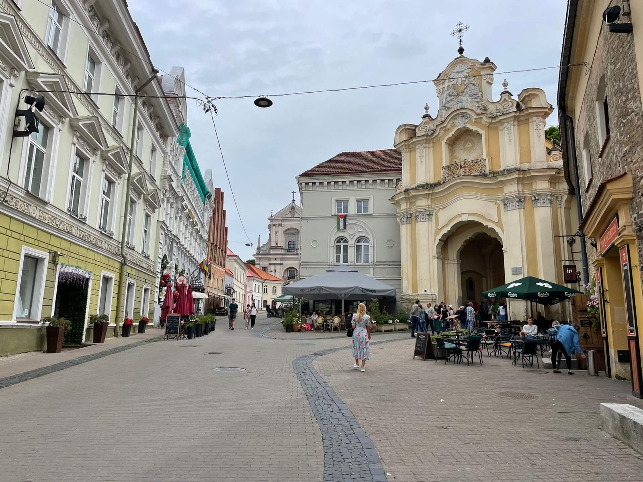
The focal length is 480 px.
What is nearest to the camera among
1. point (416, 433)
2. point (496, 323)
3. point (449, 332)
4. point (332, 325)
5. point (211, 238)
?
point (416, 433)

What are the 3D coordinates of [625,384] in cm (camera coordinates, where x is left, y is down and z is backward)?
(-652, 308, -1030)

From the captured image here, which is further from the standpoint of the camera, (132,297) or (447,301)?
(447,301)

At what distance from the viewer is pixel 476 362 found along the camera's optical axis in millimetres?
14430

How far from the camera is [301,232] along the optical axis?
38250 mm

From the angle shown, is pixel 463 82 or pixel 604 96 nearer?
pixel 604 96

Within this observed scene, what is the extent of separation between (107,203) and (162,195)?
325 inches

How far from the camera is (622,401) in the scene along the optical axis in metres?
8.28

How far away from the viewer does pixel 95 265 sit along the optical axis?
1725 centimetres

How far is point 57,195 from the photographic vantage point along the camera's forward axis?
558 inches

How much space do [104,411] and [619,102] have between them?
1042 cm

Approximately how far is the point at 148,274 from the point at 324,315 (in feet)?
33.1

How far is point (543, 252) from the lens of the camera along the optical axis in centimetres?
2772

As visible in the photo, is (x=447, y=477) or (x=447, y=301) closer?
(x=447, y=477)

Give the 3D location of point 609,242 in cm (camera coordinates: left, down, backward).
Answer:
(-572, 4, -952)

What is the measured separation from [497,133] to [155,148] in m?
20.7

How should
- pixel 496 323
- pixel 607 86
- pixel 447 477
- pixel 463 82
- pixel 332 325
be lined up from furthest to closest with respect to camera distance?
1. pixel 463 82
2. pixel 332 325
3. pixel 496 323
4. pixel 607 86
5. pixel 447 477

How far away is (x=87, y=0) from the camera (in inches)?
601

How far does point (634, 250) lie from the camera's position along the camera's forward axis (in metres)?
8.31

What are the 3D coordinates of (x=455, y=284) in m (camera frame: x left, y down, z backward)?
(-9.18, 3.00, -32.75)

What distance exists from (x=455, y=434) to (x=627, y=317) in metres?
5.08

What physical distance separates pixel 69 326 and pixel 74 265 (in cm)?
225

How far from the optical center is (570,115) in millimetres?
15922
